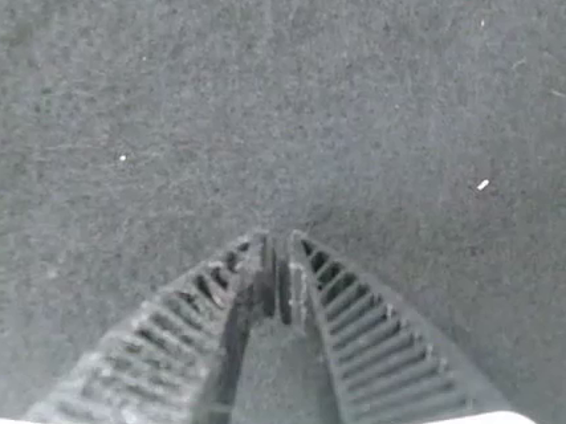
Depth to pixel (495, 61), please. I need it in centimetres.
About 13 centimetres.
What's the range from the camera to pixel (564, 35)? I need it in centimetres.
Approximately 13 centimetres.
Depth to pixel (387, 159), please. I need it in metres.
Looks like 0.14 metres.
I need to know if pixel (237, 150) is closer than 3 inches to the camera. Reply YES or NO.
NO
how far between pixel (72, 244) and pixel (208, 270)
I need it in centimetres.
Just about 4 centimetres.
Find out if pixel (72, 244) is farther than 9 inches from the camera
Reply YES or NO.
NO
